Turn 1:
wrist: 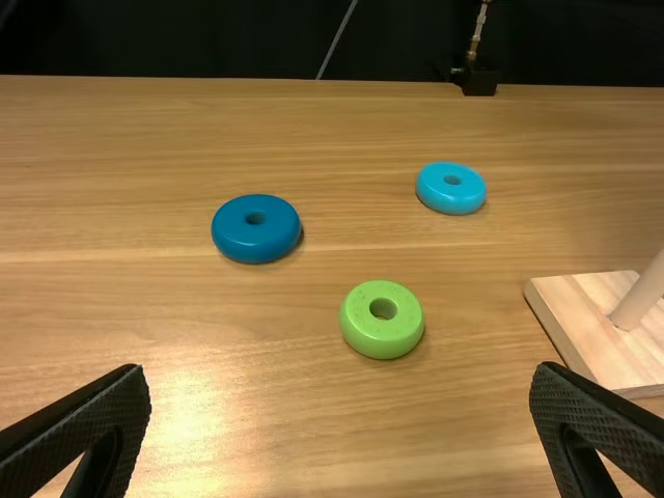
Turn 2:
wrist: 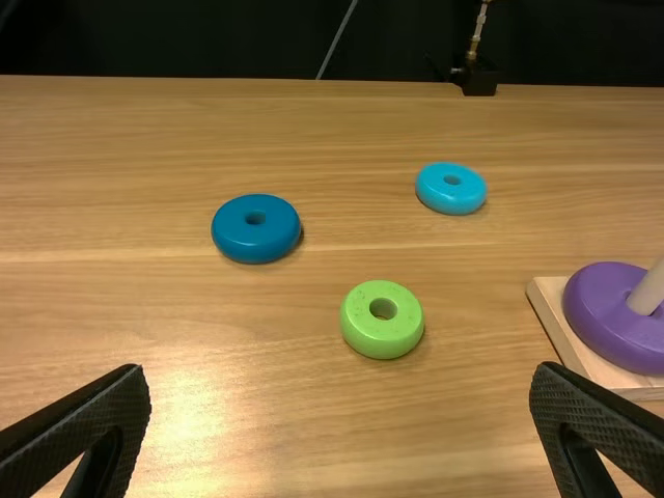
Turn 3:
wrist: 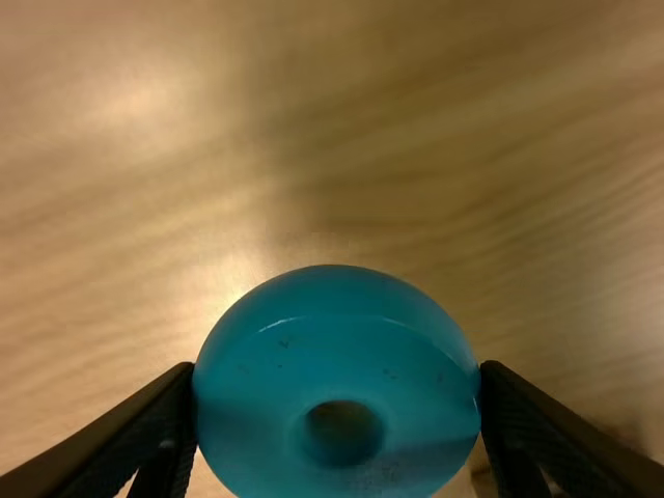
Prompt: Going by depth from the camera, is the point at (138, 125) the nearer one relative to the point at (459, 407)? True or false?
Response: False.

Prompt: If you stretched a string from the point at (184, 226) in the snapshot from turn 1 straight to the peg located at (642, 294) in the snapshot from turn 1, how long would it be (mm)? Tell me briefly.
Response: Best guess: 315 millimeters.

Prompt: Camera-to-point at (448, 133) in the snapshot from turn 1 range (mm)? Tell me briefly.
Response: Looks like 475 millimeters.

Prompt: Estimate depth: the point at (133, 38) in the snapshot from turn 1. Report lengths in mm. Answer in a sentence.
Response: It's roughly 574 millimeters from the lens.

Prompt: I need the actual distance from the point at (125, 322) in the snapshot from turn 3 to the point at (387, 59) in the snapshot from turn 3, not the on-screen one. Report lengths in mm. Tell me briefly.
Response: Roughly 160 millimeters in a straight line.

